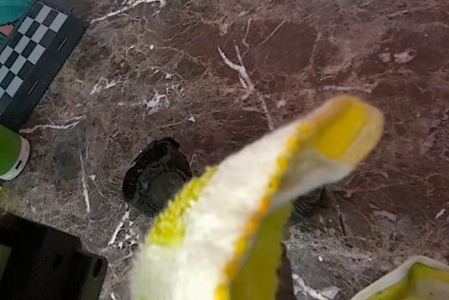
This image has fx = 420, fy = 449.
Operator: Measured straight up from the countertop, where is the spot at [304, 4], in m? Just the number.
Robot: 0.000
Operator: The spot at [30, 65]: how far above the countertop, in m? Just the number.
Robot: 0.036
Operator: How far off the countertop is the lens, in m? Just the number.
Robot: 0.333
